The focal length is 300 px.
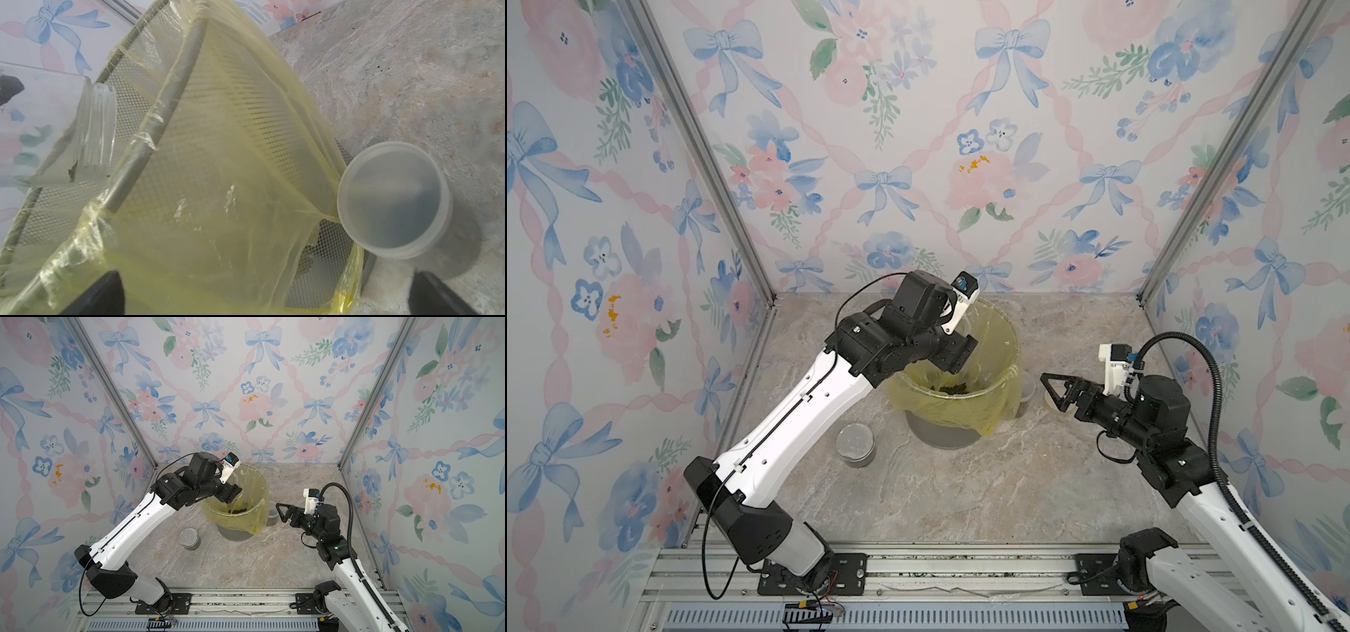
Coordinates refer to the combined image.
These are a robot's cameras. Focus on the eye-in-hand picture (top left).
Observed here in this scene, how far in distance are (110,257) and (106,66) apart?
274 millimetres

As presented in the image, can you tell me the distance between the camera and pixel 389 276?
307 millimetres

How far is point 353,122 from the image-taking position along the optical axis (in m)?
0.417

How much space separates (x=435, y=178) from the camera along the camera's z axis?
21.3cm

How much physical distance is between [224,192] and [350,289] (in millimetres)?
195

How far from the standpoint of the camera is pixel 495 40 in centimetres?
30.8

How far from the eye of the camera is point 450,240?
27.9 centimetres

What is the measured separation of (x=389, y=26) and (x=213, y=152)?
15.69 inches

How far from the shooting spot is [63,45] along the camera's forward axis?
2.414 feet

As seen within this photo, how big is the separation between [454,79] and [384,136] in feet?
0.333

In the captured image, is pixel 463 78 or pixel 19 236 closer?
pixel 19 236

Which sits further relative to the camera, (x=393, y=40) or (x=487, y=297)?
(x=393, y=40)

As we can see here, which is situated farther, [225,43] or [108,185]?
[225,43]

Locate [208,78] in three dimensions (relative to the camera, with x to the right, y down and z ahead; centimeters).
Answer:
(-2.4, -4.1, 16.5)

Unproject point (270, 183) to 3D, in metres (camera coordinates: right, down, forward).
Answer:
(0.013, 0.015, 0.203)

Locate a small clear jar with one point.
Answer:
(391, 197)

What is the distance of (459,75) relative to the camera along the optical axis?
0.326 metres

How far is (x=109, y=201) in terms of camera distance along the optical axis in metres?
0.144
